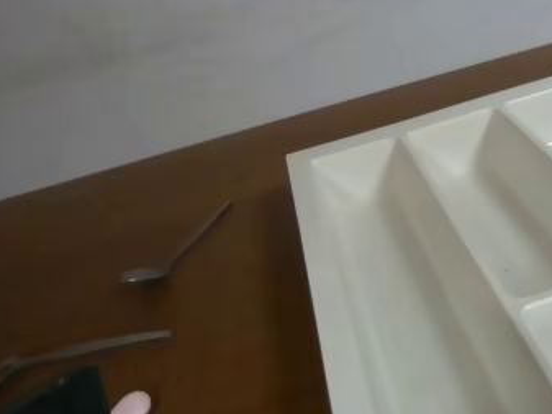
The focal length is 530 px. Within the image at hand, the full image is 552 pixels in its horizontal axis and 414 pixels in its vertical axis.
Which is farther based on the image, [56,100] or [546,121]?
[56,100]

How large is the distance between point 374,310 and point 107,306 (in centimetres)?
21.2

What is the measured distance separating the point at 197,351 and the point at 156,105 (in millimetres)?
338

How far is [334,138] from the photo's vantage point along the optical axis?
1.796 feet

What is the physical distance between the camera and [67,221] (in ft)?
1.88

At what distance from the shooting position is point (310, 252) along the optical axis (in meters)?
0.32

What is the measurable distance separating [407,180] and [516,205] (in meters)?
0.08

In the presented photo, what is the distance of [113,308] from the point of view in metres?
0.43

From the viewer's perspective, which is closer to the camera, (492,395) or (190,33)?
(492,395)

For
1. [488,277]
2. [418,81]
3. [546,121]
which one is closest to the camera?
[488,277]

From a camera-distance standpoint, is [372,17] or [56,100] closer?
[372,17]

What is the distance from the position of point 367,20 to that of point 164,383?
0.42 meters

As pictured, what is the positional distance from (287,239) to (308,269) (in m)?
0.12

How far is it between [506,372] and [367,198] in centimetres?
20.4

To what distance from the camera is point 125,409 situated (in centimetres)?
32.5

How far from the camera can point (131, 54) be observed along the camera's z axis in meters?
0.58

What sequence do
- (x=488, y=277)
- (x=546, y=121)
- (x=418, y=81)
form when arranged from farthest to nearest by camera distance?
1. (x=418, y=81)
2. (x=546, y=121)
3. (x=488, y=277)

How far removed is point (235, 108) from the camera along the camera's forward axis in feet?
2.03

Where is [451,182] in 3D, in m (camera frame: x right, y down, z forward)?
(0.145, -0.020, 0.423)

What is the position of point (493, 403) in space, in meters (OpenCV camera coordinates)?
(0.110, 0.100, 0.255)

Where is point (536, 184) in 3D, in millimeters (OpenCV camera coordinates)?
(180, -16, 346)

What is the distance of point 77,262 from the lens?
0.50 metres

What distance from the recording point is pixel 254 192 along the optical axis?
0.51m
